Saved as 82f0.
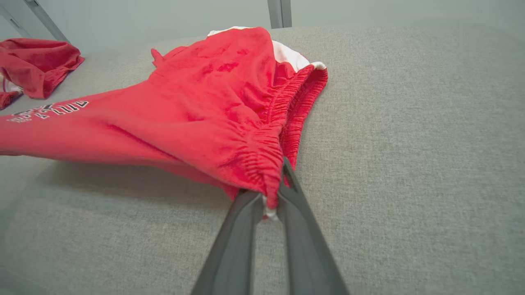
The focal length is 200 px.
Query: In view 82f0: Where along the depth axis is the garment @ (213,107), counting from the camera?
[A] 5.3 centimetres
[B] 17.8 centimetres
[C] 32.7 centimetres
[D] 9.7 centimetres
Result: [B]
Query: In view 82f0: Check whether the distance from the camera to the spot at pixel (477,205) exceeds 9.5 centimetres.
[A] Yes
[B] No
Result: [A]
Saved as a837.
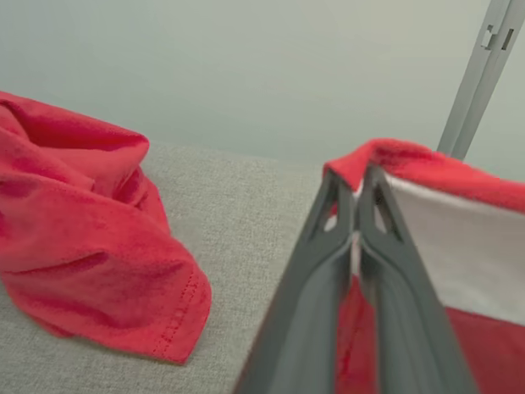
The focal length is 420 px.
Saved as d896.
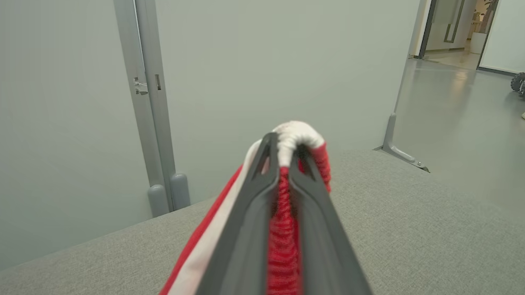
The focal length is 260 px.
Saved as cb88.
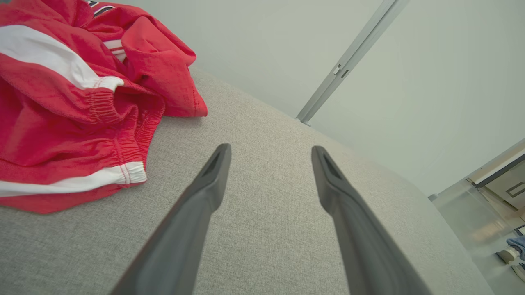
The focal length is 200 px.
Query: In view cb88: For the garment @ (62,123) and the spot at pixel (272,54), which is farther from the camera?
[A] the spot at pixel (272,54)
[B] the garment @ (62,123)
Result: [A]
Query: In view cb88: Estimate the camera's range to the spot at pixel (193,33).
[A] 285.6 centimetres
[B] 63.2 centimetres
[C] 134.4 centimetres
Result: [B]
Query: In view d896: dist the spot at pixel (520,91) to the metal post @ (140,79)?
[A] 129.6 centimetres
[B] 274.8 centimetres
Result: [B]
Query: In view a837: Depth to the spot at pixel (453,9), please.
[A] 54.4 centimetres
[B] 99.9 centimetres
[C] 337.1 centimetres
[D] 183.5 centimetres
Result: [A]
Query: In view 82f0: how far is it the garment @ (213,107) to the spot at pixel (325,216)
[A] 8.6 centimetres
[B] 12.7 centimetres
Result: [B]
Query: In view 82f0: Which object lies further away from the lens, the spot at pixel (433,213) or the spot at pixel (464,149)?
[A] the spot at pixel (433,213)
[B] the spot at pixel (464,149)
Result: [B]
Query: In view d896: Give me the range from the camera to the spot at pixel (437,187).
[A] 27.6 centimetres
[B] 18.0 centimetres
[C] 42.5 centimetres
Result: [C]
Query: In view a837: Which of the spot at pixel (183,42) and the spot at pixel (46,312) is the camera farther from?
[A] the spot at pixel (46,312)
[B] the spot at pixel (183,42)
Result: [B]
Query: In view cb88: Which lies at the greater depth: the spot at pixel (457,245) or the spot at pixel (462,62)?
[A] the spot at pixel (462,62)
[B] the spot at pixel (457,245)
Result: [A]
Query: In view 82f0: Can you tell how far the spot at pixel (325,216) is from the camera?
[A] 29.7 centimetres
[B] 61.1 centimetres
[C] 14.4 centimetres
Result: [C]
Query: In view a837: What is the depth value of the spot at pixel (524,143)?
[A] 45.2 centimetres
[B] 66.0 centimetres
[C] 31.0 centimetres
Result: [B]
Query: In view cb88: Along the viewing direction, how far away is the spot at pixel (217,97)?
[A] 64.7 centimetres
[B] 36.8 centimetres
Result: [B]
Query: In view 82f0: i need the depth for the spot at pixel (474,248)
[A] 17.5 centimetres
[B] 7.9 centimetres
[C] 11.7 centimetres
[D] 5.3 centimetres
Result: [C]
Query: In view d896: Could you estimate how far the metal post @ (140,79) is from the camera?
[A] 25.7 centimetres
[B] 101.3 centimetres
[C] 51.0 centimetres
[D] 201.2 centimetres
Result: [C]
